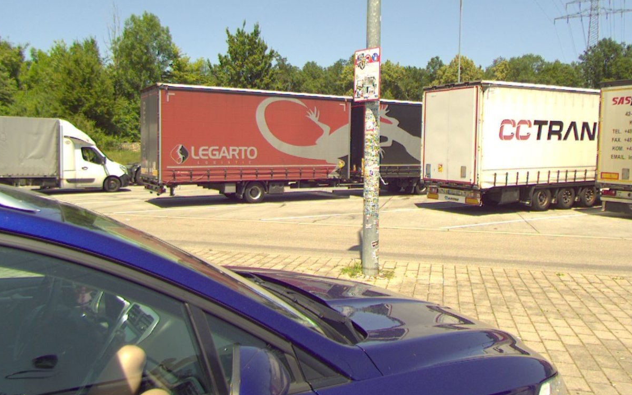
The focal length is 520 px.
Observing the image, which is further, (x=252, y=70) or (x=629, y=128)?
(x=252, y=70)

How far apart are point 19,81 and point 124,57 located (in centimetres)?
859

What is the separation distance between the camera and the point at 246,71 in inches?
1713

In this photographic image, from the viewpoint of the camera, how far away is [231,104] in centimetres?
1837

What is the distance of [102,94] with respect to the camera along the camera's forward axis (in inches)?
1431

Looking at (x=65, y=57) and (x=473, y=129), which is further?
(x=65, y=57)

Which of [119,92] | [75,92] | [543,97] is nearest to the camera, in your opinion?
[543,97]

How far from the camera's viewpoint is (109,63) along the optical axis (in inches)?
1833

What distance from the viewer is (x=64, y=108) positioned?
36.3 metres

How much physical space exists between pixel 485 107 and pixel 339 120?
6451mm

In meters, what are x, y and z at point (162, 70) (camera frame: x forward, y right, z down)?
(41.80, -12.55, -9.95)

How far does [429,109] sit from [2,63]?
39.8m

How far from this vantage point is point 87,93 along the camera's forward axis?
35693 millimetres

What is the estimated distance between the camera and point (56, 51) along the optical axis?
4105cm

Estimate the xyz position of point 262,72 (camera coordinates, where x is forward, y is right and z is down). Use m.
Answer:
(44.53, -4.69, -10.39)

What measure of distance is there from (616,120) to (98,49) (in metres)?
41.7

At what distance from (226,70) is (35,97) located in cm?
1473

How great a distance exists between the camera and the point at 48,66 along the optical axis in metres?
40.3

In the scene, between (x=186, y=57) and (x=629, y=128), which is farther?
(x=186, y=57)

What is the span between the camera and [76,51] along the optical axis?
121 ft

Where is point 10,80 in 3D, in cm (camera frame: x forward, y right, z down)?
(4042, -2428, -898)

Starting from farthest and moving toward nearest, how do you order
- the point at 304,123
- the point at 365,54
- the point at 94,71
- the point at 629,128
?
1. the point at 94,71
2. the point at 304,123
3. the point at 629,128
4. the point at 365,54

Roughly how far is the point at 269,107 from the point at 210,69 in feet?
92.9
